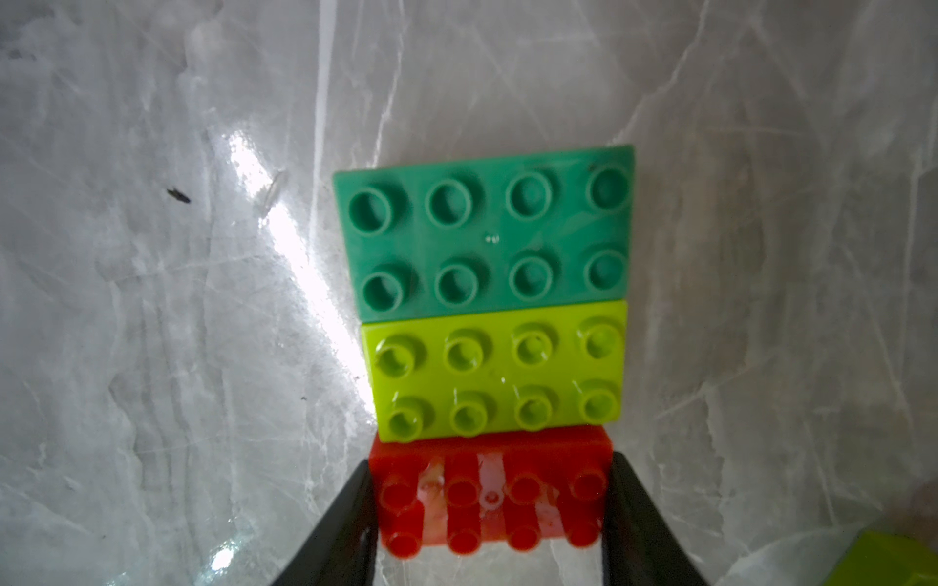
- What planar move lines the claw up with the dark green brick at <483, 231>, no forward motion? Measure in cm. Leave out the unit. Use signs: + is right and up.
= [0.3, 6.8]
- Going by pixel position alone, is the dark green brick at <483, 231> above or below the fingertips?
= above
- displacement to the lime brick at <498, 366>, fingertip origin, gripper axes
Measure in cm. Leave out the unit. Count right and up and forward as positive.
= [0.7, 3.8, -0.1]
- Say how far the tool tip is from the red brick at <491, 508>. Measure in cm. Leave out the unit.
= 1.1
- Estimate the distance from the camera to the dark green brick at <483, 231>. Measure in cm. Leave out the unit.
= 6.9
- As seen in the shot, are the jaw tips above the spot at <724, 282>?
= no
